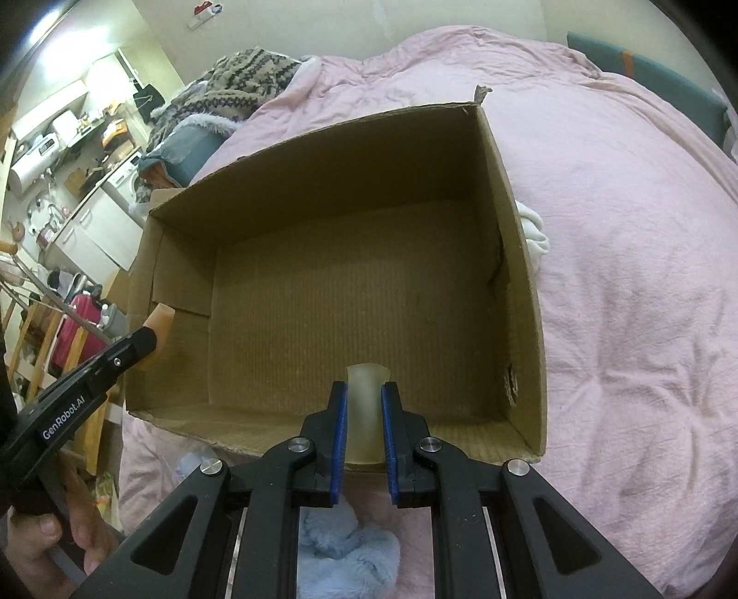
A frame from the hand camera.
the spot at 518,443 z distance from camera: 107 mm.
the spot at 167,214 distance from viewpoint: 201 mm.
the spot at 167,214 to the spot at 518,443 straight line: 310 mm.
